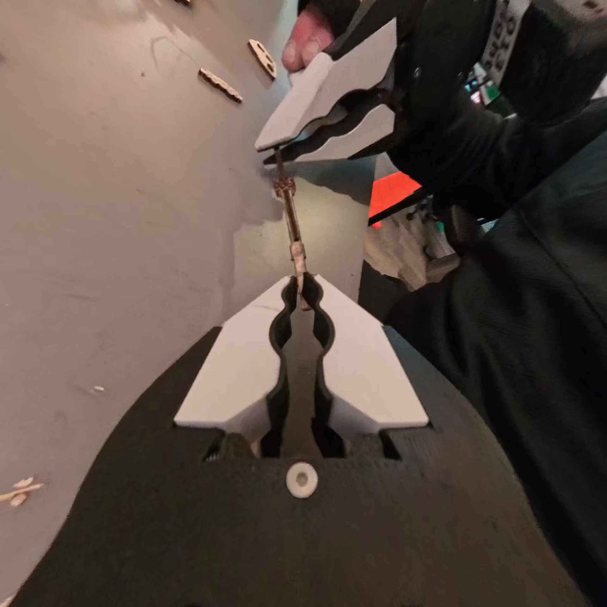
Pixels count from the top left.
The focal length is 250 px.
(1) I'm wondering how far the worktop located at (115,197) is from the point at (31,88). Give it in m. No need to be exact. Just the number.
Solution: 0.05
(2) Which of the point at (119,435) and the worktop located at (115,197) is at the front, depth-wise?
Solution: point at (119,435)
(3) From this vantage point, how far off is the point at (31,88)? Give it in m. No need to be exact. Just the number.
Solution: 0.11
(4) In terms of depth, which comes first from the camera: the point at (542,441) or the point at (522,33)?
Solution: point at (522,33)
